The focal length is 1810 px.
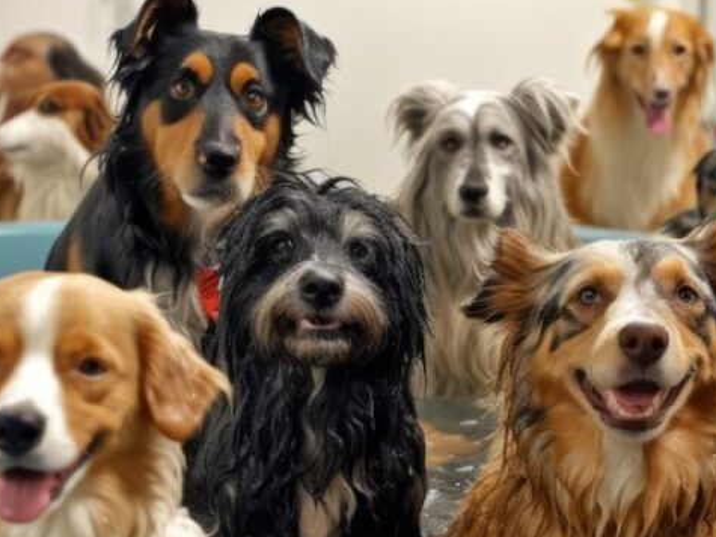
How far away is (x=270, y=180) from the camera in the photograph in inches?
112

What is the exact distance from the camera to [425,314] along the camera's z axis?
2.64m

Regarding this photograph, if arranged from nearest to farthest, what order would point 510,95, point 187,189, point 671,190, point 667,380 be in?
point 667,380, point 187,189, point 510,95, point 671,190

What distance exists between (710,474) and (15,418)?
1139 mm

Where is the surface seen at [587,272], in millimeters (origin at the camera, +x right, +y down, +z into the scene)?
(303, 5, 2390)

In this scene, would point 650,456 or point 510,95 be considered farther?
point 510,95

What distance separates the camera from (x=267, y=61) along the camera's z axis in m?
3.05

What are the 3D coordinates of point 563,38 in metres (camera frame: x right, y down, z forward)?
(1.04, -1.16, 9.21)

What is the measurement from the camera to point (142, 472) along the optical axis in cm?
174

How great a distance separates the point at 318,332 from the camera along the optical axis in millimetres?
2436

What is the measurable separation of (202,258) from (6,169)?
8.45 ft

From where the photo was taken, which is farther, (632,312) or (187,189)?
(187,189)

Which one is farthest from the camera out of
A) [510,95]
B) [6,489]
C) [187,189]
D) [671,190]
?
[671,190]

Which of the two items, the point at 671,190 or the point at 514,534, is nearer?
the point at 514,534

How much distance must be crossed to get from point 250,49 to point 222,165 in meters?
0.25

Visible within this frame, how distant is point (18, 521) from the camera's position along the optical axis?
5.42 feet

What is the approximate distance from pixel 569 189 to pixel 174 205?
2971 millimetres

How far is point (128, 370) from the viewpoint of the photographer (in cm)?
170

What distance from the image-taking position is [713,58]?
6117 millimetres

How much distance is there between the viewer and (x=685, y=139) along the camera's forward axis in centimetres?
587

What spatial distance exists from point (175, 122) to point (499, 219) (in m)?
1.04

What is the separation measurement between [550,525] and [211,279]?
2.69 ft

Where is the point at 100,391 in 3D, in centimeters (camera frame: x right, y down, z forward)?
(-24, 11, 168)
